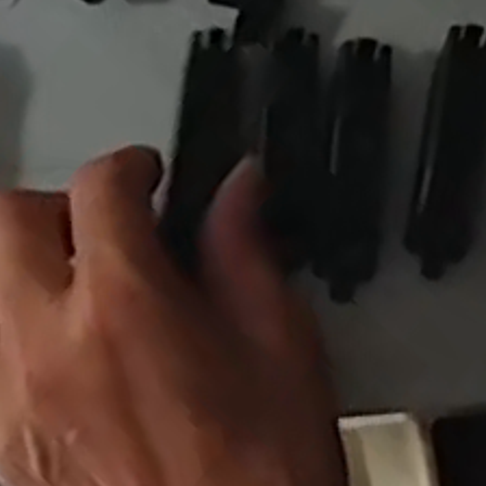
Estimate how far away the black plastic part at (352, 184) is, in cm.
36.3
